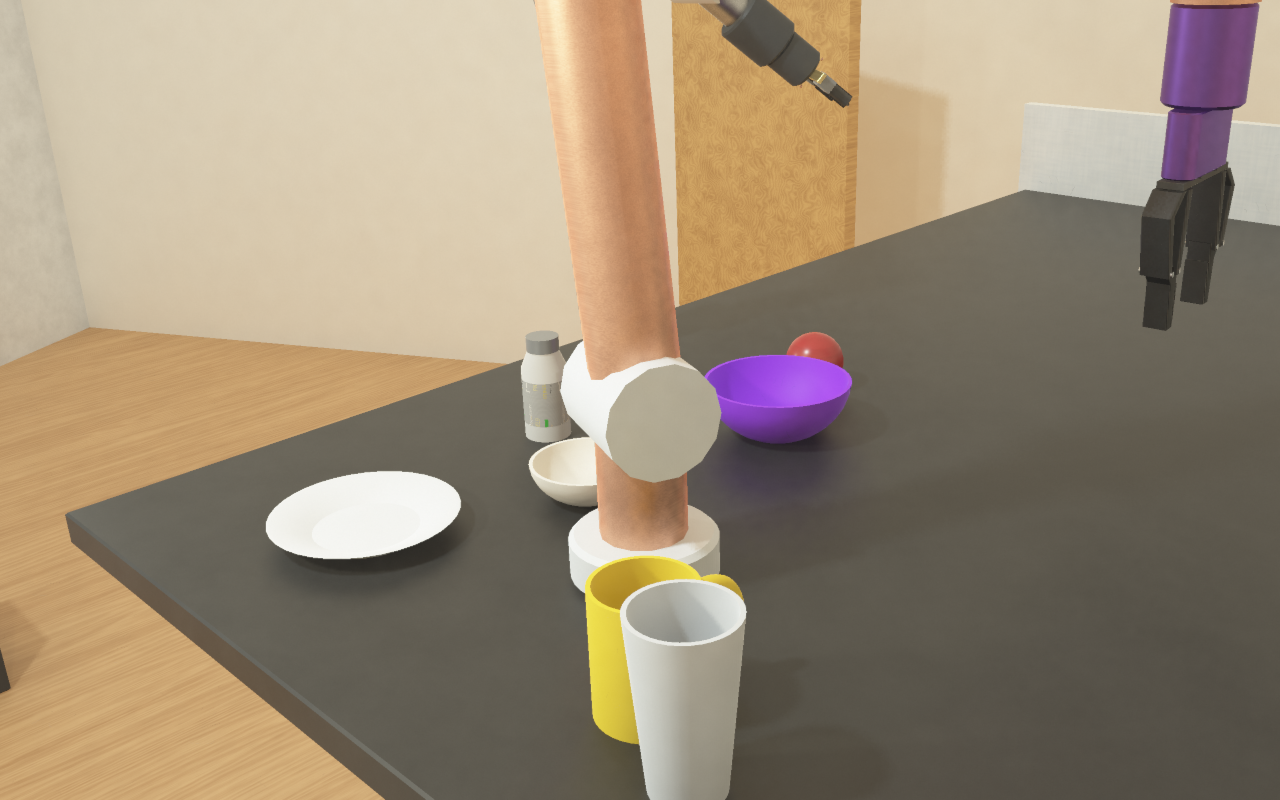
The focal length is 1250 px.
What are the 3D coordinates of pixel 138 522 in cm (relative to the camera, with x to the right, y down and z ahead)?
(-41.0, 10.0, 102.2)

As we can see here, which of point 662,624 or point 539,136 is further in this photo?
point 539,136

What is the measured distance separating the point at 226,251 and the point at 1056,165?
2.766m

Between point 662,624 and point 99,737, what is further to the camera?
point 99,737

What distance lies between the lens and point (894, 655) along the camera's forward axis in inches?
31.68

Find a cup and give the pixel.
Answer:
[685, 684]

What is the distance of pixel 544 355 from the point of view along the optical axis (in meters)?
1.120

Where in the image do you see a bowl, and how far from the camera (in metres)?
[779, 389], 1.189 metres

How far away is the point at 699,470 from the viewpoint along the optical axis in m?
1.076

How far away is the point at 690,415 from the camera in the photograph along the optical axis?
83.2 cm

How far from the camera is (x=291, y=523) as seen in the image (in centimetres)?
98.5

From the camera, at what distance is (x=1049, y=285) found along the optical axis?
1535 millimetres

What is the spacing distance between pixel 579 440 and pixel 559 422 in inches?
3.02

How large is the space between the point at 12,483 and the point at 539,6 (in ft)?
9.142

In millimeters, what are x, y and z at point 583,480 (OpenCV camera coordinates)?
(-48, 68, 1056)

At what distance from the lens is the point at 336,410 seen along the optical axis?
3437mm

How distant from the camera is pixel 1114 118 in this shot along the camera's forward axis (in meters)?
1.884

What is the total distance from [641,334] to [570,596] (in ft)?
0.667

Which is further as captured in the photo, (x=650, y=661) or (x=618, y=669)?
(x=618, y=669)
